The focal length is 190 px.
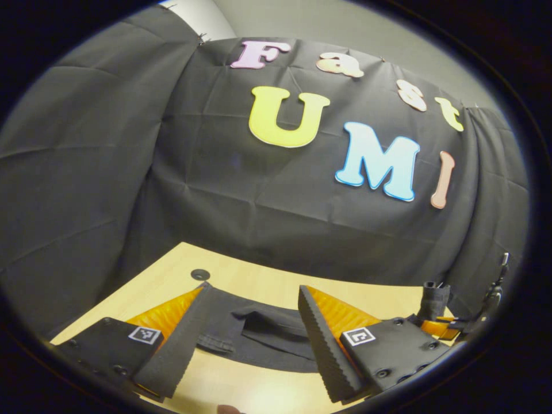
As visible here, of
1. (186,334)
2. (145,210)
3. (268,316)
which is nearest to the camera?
(186,334)

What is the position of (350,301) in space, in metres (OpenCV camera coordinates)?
(0.256, 0.346, 0.499)

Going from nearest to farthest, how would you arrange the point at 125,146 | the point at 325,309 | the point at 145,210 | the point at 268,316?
the point at 325,309 < the point at 268,316 < the point at 125,146 < the point at 145,210

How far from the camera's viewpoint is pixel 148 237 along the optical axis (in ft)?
3.32

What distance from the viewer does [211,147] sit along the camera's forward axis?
822 mm

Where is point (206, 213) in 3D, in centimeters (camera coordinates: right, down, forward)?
(-34.5, 3.7, 87.1)

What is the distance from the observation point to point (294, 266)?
2.626 ft

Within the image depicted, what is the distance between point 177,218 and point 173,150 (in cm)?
44.6

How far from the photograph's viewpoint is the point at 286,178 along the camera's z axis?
2.550 feet

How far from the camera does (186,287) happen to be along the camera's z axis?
0.40 metres

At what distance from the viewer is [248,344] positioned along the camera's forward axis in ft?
0.92

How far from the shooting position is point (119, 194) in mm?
749

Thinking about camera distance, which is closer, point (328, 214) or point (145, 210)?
point (328, 214)

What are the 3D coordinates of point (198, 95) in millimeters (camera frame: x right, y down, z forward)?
(-411, -719, 781)

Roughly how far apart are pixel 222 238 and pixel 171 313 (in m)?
0.81

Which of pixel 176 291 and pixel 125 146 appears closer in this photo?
pixel 176 291

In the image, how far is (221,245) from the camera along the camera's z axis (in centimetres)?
86.8

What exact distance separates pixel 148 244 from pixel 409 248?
1567 millimetres

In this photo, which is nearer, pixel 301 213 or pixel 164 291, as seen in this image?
pixel 164 291

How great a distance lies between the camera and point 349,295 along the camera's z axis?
1.735 feet

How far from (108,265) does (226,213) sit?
33.51 inches

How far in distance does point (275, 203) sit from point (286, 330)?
0.57 meters

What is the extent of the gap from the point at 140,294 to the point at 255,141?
78.5cm
